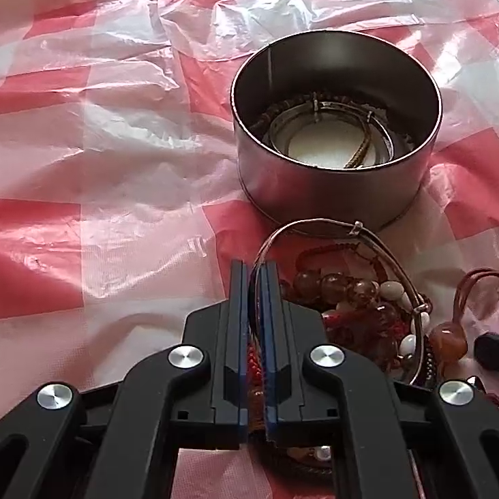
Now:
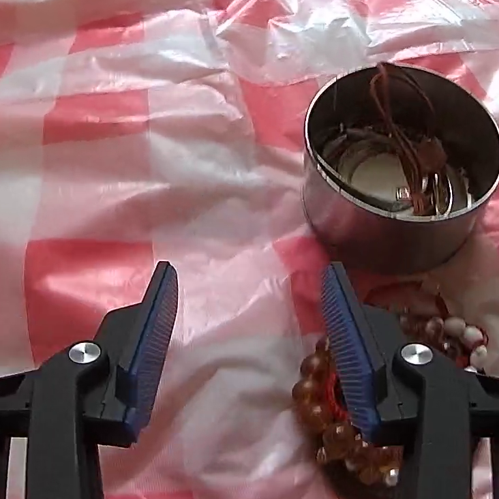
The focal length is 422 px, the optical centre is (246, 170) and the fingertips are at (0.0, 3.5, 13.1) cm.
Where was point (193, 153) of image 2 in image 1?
[127, 120]
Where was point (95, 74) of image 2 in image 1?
[44, 55]
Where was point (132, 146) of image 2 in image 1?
[68, 114]
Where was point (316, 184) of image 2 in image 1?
[247, 148]
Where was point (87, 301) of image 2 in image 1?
[13, 258]
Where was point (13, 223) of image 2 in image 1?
out of view
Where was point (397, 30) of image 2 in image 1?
[345, 7]
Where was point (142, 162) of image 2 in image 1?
[75, 129]
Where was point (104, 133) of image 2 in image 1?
[42, 103]
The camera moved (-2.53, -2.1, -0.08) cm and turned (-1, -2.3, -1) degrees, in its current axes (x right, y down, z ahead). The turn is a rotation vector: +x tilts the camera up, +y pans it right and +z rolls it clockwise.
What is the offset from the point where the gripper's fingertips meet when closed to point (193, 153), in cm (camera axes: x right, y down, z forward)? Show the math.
Same point in image 1: (127, 120)
Lens distortion: too large to triangulate
Depth by eye ≈ 21.2 cm
Right of the camera = (x - centre x) × depth / focal length = (193 - 246) × 21.2 / 422 = -2.7 cm
Down from the camera = (y - centre y) × depth / focal length = (153 - 170) × 21.2 / 422 = -0.9 cm
From the fingertips = (right, down, depth) - fingertips = (-2.7, -0.9, 21.2) - (0.0, 3.5, 13.1) = (-2.7, -4.4, 8.1) cm
Between the fingers? no
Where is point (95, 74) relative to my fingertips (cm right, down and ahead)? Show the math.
Same point in image 1: (44, 55)
Lens distortion: too large to triangulate
Depth by eye ≈ 25.2 cm
Right of the camera ≈ -9.6 cm
Down from the camera ≈ -6.1 cm
From the fingertips = (right, down, depth) - fingertips = (-9.6, -6.1, 25.2) - (0.0, 3.5, 13.1) = (-9.6, -9.6, 12.1) cm
Between the fingers? no
